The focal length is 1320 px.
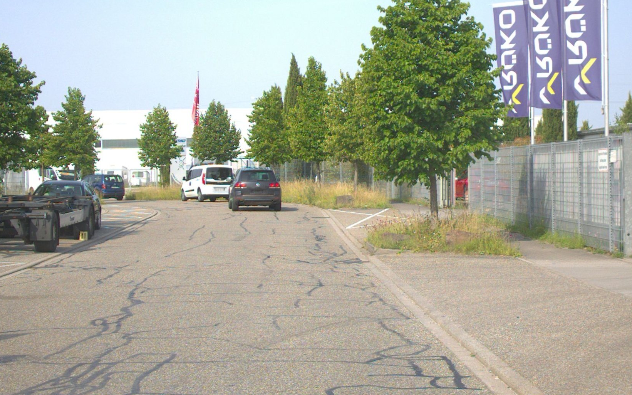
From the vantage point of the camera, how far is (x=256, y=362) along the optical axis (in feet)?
37.2

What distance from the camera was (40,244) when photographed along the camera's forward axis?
3056 cm

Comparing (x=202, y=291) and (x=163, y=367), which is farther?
(x=202, y=291)

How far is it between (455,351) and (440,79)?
14.4 m

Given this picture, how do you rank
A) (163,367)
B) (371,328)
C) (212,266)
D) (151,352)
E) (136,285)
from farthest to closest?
(212,266)
(136,285)
(371,328)
(151,352)
(163,367)

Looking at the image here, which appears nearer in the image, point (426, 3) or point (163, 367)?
point (163, 367)

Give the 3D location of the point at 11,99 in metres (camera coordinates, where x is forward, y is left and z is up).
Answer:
(38.17, 8.81, 2.82)

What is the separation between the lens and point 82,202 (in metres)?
32.5

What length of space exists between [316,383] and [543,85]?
22555 millimetres

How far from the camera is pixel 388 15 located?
90.2ft

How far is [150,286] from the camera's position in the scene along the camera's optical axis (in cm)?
1918

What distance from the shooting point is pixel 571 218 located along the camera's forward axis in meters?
27.8

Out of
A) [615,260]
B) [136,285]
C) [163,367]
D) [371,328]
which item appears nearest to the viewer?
[163,367]

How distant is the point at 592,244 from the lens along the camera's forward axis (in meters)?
25.5

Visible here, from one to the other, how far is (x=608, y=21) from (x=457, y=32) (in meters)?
3.09

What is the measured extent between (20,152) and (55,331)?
987 inches

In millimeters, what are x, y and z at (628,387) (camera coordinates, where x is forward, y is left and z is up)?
(9572, -2263, -1364)

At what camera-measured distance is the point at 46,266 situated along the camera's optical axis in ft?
81.0

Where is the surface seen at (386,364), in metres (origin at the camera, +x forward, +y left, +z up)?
(11.31, -0.61, -1.42)

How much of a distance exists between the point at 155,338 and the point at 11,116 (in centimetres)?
2636

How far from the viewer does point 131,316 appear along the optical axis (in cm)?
1514

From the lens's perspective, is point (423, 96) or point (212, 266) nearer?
point (212, 266)

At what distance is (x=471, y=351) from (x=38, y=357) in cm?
393
